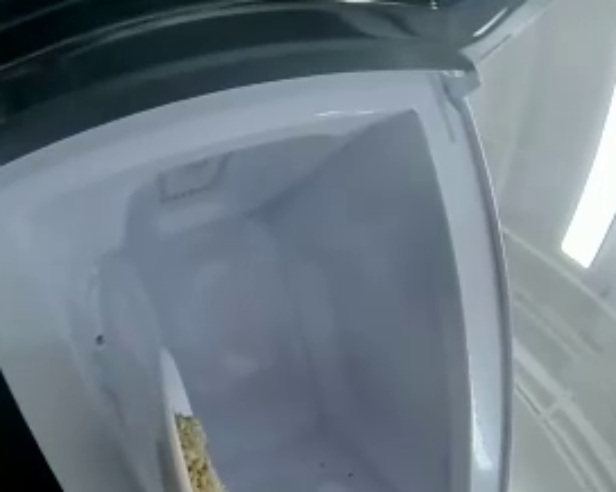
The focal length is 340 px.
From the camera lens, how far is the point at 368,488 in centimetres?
26.1

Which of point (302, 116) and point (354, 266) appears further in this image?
point (354, 266)

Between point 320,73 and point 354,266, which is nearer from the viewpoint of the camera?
point 320,73

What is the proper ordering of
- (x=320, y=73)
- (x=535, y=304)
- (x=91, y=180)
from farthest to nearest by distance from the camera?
(x=535, y=304)
(x=320, y=73)
(x=91, y=180)

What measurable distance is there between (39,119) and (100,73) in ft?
0.075

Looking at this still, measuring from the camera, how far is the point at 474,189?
17.8 cm

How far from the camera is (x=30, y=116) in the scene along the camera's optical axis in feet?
0.273

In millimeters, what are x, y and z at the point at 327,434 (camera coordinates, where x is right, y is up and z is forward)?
(30, -206, 349)

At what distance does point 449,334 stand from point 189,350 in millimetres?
283

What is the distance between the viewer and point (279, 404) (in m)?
0.375

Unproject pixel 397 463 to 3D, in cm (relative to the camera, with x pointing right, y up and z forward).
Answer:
(8.3, -17.0, 24.6)

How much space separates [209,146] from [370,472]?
1.006ft

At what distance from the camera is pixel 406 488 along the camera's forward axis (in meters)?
0.232

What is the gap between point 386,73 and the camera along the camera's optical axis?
16.0 centimetres

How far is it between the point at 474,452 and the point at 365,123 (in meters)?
0.184

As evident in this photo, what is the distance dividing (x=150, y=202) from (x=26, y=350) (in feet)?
0.685

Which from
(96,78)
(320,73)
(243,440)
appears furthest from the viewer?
(243,440)

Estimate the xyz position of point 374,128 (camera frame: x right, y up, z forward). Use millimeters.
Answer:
(36, 62, 192)

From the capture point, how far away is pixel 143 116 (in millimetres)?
117

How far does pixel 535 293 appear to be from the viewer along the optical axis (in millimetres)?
2530

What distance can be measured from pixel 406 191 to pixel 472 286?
57mm

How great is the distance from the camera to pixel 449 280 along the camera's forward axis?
0.175 m

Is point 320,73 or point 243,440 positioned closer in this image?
point 320,73
